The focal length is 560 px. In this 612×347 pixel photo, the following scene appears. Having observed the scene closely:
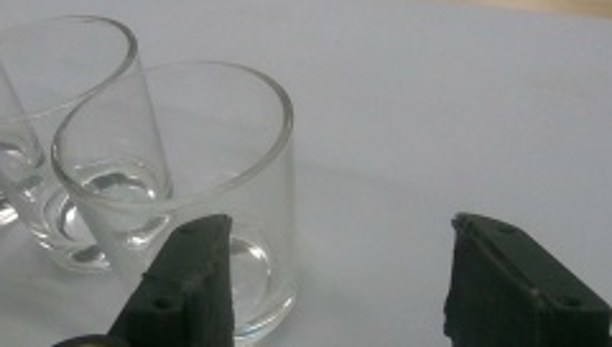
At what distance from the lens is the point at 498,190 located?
0.259 meters

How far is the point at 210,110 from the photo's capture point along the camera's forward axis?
0.201 meters

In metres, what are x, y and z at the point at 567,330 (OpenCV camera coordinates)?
(0.033, 0.020, 0.068)

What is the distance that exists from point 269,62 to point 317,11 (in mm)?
72

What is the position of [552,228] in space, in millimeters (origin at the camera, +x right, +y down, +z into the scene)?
(106, 24, 240)

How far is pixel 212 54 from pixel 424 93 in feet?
0.468

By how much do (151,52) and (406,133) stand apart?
190 mm

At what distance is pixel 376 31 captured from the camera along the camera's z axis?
0.379 m

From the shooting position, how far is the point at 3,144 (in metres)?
0.189

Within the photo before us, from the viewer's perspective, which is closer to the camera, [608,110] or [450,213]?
[450,213]

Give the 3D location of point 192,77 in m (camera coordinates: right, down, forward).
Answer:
(-0.040, -0.033, 0.196)

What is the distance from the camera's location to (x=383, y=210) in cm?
25.4

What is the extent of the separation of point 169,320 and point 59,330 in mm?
172

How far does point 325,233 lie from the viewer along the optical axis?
0.246 meters

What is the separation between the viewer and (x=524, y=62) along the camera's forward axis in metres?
0.337

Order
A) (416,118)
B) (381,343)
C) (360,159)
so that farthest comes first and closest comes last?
(416,118)
(360,159)
(381,343)

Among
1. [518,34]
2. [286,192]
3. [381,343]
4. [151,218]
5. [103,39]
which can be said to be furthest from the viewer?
[518,34]

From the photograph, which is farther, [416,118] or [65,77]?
[416,118]

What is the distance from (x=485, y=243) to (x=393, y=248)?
0.492 ft

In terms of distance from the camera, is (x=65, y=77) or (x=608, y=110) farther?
(x=608, y=110)

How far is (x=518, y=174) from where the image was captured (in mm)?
266

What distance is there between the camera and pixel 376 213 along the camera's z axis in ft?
0.829

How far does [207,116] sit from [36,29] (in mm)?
90
